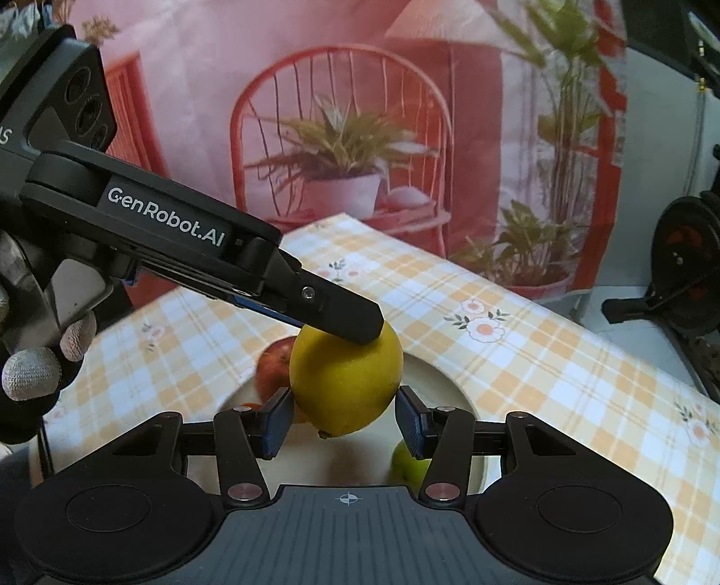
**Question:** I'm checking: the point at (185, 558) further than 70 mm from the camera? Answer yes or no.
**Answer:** no

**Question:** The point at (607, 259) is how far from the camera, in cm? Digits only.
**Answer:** 100.4

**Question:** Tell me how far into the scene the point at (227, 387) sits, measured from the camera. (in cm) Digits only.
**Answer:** 29.5

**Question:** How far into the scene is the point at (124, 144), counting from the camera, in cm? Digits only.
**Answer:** 46.7

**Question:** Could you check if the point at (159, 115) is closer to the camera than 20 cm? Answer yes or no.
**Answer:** no

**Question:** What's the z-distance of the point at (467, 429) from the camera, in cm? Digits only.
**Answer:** 8.3

